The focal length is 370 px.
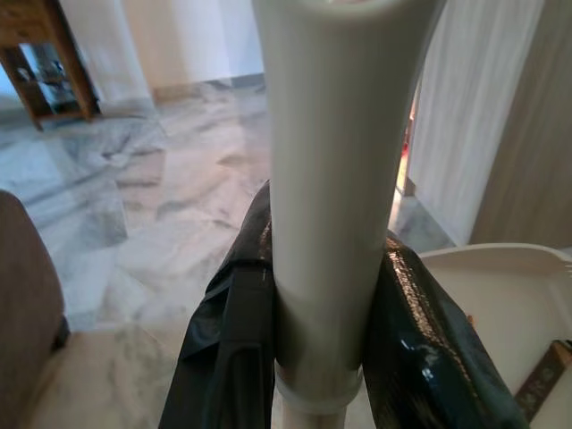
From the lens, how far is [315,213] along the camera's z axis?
0.190ft

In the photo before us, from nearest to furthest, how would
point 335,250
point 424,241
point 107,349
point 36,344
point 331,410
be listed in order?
point 335,250
point 331,410
point 36,344
point 107,349
point 424,241

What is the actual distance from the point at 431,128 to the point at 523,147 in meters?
0.299

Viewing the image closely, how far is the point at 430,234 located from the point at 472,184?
279mm

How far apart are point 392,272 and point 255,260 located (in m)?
0.026

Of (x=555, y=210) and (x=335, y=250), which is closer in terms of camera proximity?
(x=335, y=250)

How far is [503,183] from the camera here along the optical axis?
3.018 feet

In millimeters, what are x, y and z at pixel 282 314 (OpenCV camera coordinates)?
(-1, 19, 70)

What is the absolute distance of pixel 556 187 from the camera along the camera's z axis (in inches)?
37.70

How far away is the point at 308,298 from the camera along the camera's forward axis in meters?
0.065

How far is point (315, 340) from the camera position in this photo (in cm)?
7.1

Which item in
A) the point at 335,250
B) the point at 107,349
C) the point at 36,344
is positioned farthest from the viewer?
the point at 107,349

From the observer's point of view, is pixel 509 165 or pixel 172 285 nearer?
pixel 509 165

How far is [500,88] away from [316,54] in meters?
0.932

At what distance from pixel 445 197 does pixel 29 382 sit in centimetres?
117.7

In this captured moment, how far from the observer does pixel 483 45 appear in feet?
2.772

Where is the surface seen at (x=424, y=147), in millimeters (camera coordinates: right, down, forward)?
(445, -223, 1175)

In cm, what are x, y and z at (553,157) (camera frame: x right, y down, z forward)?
(66.8, -14.6, 90.3)

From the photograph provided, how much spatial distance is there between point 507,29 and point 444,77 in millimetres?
240

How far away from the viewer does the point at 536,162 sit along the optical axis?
2.954ft

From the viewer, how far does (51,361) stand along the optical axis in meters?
0.942

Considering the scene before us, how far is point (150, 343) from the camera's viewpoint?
95.9 centimetres

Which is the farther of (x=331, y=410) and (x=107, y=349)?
(x=107, y=349)
